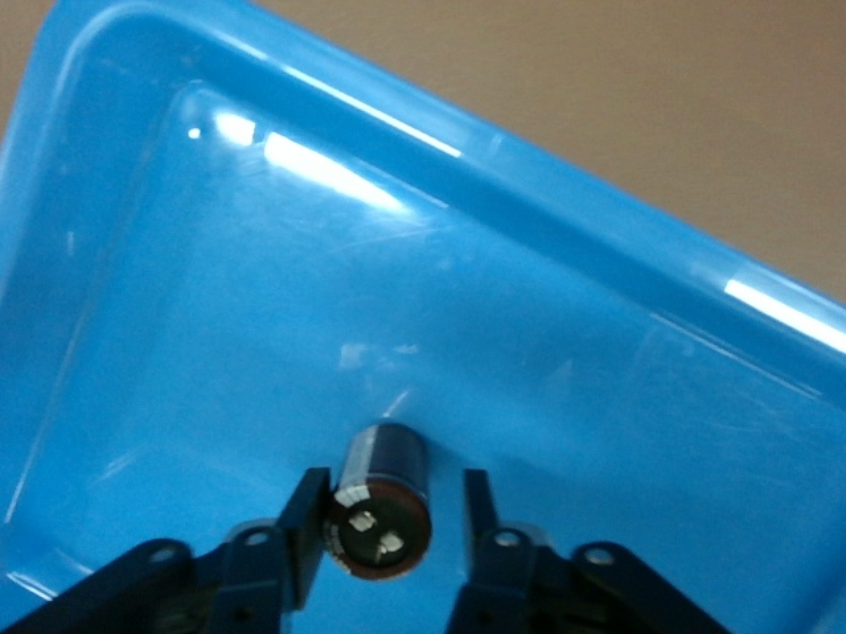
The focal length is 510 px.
The capacitor located at column 382, row 509: does the gripper go up or down in its camera picture to point straight at it? Answer in JSON. Answer: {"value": "up"}
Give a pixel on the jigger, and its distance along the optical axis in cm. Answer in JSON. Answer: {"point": null, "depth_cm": null}
